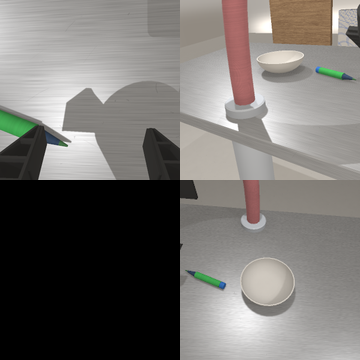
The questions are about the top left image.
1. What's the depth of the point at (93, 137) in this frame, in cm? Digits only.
21.2
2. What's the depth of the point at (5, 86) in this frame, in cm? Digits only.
22.2
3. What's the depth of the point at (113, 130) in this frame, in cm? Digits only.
21.0
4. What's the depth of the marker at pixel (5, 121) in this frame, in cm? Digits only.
20.3
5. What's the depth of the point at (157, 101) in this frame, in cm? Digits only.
20.4
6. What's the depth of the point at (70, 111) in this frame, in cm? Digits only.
21.4
